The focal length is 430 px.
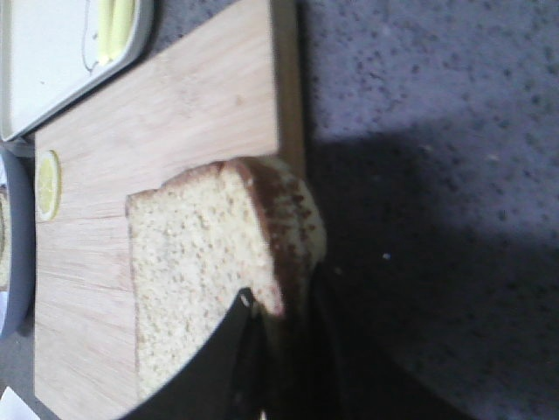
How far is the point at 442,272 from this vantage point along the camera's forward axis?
0.14 metres

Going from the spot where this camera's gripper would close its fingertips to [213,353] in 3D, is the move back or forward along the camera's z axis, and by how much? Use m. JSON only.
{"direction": "back", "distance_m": 0.036}

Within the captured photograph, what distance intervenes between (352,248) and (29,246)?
377 millimetres

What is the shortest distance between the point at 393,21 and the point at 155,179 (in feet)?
0.48

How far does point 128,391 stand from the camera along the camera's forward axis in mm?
254

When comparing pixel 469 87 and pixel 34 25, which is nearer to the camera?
pixel 469 87

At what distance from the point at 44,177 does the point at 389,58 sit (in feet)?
1.05

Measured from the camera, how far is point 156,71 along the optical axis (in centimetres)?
23.9

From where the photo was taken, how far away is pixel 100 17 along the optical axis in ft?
1.03

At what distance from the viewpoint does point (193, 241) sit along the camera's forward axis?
0.456 ft

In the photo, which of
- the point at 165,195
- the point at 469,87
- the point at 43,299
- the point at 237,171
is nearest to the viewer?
the point at 237,171

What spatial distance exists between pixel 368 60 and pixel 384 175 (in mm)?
43

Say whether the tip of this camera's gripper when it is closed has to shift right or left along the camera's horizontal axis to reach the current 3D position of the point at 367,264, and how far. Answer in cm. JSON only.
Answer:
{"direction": "right", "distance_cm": 3.0}

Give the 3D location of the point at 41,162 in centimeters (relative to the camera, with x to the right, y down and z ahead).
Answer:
(-20.2, -3.2, 37.3)

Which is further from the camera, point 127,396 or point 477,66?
point 127,396

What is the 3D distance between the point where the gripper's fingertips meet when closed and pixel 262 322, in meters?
0.02

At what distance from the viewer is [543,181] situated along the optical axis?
0.12 m

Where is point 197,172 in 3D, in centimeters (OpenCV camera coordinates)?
(-2.5, -0.9, 13.7)

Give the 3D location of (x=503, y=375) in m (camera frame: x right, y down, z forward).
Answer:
(0.065, 0.050, 0.123)

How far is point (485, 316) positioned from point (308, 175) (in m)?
0.08

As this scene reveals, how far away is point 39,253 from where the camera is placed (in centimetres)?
38.0

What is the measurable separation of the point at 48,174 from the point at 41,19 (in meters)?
0.19

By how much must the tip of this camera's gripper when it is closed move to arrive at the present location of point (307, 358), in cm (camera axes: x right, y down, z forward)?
(0.4, 0.2, -2.3)

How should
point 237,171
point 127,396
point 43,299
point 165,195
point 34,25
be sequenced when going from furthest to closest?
point 34,25
point 43,299
point 127,396
point 165,195
point 237,171

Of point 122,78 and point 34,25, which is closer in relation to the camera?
point 122,78

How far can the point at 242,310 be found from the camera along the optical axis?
97mm

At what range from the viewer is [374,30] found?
0.16 m
